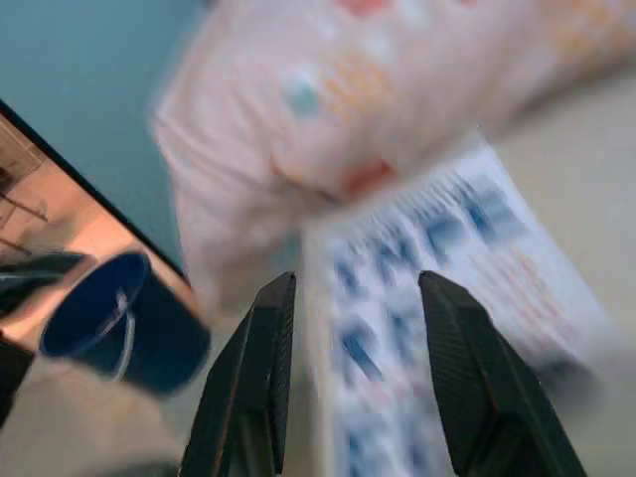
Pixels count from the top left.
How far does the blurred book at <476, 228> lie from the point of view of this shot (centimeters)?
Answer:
About 23 centimeters.
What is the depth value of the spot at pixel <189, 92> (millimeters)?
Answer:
About 358 millimeters.
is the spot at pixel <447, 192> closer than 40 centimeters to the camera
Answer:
Yes.
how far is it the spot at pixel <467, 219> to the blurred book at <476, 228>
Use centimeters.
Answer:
About 1 centimeter.
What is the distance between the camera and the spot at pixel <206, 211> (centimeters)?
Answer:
About 33 centimeters.
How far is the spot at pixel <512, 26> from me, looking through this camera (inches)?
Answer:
About 11 inches.
